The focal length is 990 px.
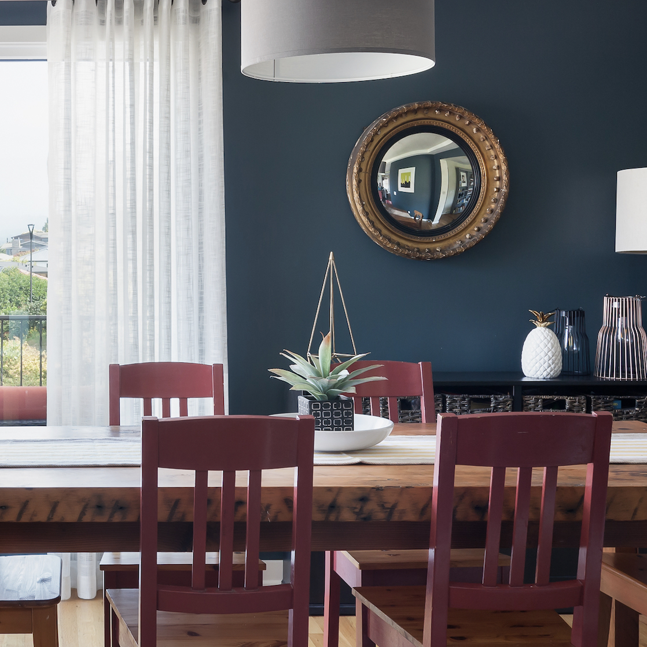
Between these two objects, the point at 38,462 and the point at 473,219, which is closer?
the point at 38,462

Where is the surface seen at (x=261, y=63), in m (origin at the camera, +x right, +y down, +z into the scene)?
(-0.16, -0.69, 2.60)

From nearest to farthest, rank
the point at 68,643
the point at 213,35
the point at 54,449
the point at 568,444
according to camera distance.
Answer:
1. the point at 568,444
2. the point at 54,449
3. the point at 68,643
4. the point at 213,35

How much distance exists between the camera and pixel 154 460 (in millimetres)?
1902

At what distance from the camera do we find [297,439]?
195 cm

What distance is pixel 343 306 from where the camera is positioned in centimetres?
424

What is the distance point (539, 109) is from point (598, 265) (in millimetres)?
714

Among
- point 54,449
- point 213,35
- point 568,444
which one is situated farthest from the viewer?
point 213,35

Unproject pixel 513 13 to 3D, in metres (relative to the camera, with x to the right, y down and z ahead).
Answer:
(0.80, -1.32, 4.30)

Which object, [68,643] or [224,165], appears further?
[224,165]

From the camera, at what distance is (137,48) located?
3.99m

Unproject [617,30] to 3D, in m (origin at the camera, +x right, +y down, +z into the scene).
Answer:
(1.24, -1.25, 4.36)

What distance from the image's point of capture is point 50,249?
3928mm

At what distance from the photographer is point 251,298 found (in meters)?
4.19

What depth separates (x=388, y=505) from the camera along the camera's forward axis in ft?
7.15

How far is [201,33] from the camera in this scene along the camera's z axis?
13.2ft

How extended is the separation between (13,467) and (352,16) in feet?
4.35

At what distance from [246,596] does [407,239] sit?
2.45 meters

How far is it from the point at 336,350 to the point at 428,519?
6.79 feet

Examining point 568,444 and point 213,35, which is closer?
point 568,444

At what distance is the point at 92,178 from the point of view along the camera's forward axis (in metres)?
3.98

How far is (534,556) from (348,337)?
3.97 feet

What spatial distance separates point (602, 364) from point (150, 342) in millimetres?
1872
